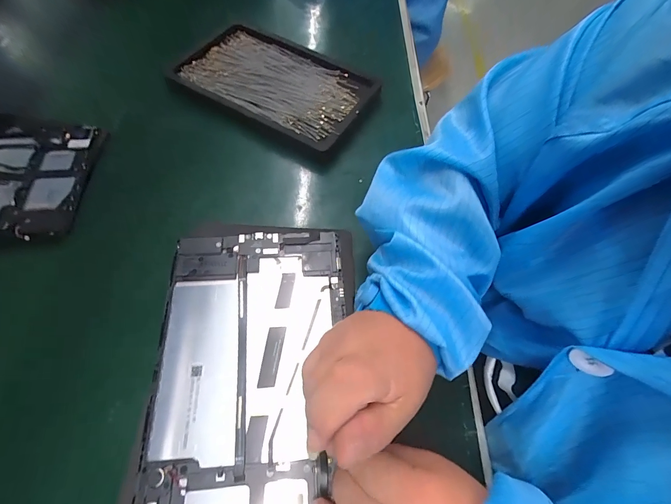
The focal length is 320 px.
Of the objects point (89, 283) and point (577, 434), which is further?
point (89, 283)

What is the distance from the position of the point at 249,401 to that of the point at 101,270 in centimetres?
33.6

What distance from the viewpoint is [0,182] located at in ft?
1.078

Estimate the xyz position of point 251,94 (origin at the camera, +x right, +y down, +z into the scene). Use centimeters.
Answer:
(-10.6, -19.8, 40.3)

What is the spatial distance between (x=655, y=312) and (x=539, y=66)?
154mm

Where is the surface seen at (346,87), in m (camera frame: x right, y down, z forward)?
(0.015, -0.216, 0.421)

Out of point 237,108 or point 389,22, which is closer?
point 237,108

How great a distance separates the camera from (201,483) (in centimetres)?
21.4

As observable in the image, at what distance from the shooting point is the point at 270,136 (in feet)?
1.241

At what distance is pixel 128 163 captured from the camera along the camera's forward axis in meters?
0.387

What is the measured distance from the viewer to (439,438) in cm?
26.0

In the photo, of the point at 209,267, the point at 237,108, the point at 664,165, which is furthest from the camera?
the point at 237,108

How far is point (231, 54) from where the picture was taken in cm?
43.7

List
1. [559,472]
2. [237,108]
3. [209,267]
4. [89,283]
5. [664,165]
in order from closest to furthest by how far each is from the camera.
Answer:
[664,165] → [559,472] → [209,267] → [237,108] → [89,283]

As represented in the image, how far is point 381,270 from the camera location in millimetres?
230

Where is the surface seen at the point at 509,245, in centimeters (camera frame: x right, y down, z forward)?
(12.2, -0.5, 22.6)

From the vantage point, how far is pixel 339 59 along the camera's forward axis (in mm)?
869

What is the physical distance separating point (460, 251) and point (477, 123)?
3.55 inches

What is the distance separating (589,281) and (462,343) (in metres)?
0.080

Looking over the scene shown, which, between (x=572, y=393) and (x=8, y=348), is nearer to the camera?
(x=572, y=393)

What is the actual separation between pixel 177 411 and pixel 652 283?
0.294 metres

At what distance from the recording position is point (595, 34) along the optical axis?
17.7 centimetres

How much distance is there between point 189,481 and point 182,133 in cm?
35.8
